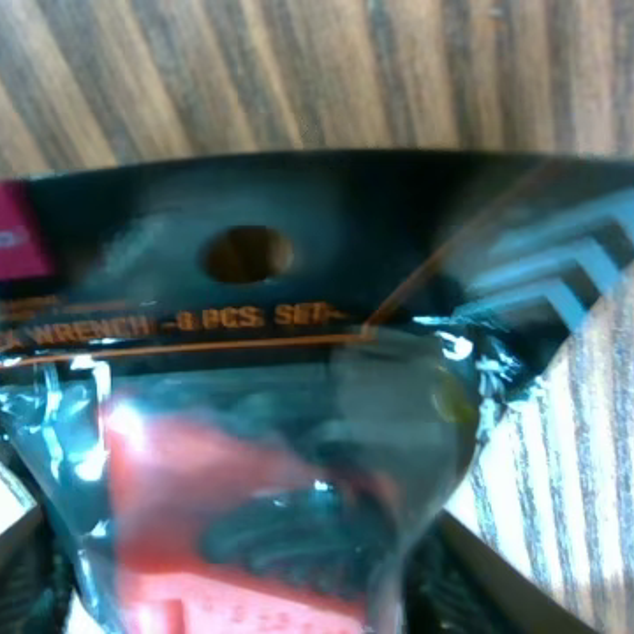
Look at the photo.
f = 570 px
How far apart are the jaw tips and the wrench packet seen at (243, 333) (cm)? 4.1 cm
